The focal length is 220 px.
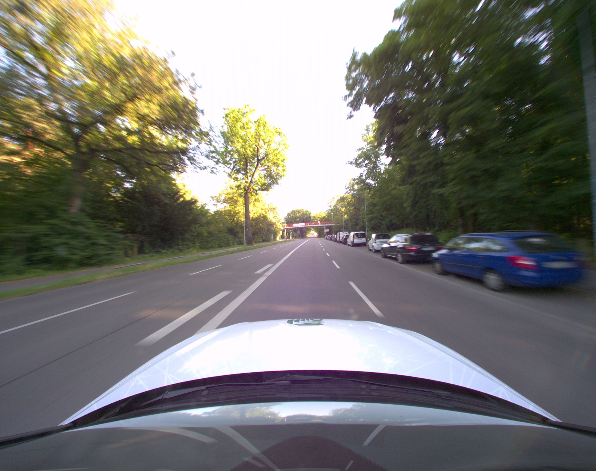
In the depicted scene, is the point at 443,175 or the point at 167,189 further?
the point at 167,189

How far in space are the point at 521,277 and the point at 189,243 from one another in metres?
25.8

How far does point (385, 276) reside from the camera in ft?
26.9

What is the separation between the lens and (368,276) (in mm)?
8033

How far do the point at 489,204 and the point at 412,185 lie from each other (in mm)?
4971

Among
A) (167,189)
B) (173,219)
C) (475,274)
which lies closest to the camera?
(475,274)

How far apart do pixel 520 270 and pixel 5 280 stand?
17.2m

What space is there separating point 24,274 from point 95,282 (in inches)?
219

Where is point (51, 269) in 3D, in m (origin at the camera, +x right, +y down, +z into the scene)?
(-12.54, 1.75, 11.14)

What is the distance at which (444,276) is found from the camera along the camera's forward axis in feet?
25.9

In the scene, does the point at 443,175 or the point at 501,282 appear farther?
the point at 443,175

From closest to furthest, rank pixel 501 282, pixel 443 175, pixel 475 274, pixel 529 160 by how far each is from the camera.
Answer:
1. pixel 501 282
2. pixel 475 274
3. pixel 529 160
4. pixel 443 175

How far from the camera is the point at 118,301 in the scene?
5410 mm

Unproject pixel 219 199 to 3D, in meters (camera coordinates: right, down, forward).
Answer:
(-18.34, -7.69, 49.68)

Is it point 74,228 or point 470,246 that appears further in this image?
point 74,228

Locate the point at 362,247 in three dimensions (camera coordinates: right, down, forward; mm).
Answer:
(6670, 1439, 24624)

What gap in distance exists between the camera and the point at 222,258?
1626 centimetres

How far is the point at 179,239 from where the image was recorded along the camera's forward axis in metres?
22.6

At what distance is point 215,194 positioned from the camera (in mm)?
47345

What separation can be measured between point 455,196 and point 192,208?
2113cm

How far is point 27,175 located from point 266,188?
91.4ft

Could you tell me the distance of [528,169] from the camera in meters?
8.57

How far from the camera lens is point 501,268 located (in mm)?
5556
